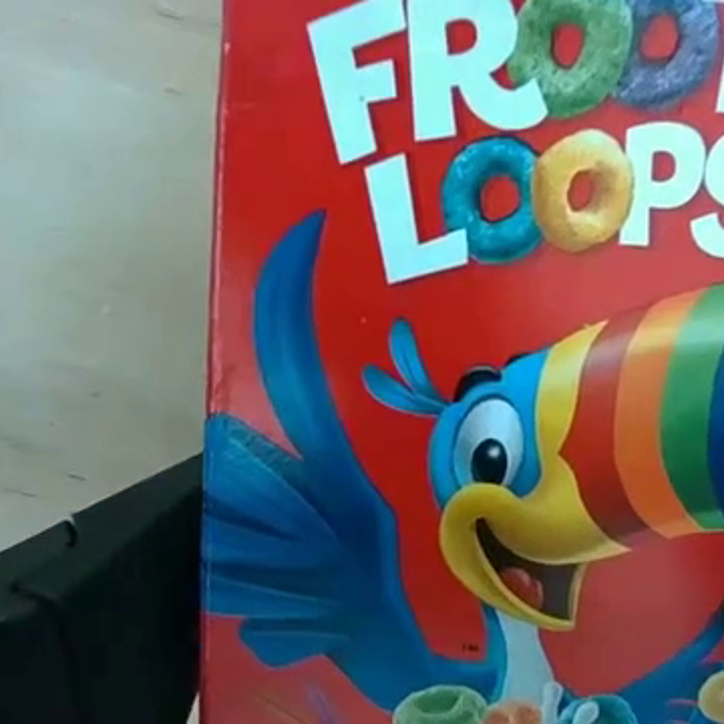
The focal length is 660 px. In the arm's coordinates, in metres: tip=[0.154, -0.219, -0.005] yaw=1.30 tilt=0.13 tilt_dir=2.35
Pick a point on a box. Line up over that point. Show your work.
Box: pixel (586, 204)
Where the gripper would land: (504, 467)
Offset right in the picture: about 0.001 m
Offset up in the picture: about 0.044 m
Picture right, in the arm's axes = (cos(yaw), sin(yaw)) = (cos(1.30), sin(1.30)) = (0.267, 0.964)
Picture up, in the arm's axes = (-sin(yaw), cos(yaw)) = (-0.964, 0.267)
Move = offset right * picture right + offset up * picture up = 0.001 * (0.267, 0.964) + 0.044 * (-0.964, 0.267) = (-0.042, 0.013) m
Goal = tip + move = (0.154, -0.219) + (-0.042, 0.013) = (0.112, -0.206) m
Length of the move = sqrt((-0.042)^2 + 0.013^2) = 0.044 m
Already lined up (within 0.02 m)? 0.044 >= 0.02, so no
